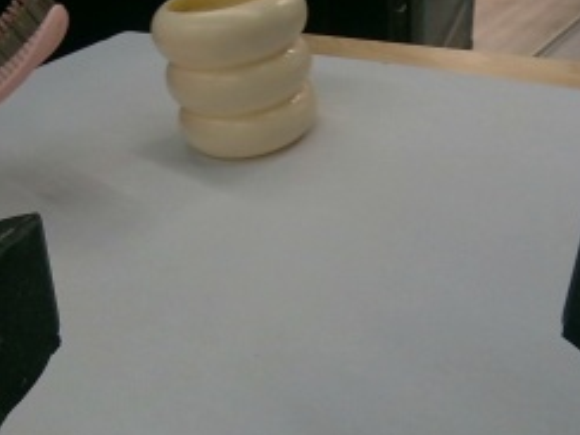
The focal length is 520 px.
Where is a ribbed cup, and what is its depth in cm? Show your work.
Location: (238, 67)
Edge pixels: (166, 75), (310, 61)
Span in the image = sqrt((310 - 166)^2 + (75 - 61)^2) = 145 px
True span: about 9.6 cm
Distance from the camera = focal length * true span / span in the image = 520 * 9.6 / 145 = 34.4 cm
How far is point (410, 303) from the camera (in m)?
0.23
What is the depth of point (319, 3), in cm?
145.7
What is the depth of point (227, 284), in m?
0.26
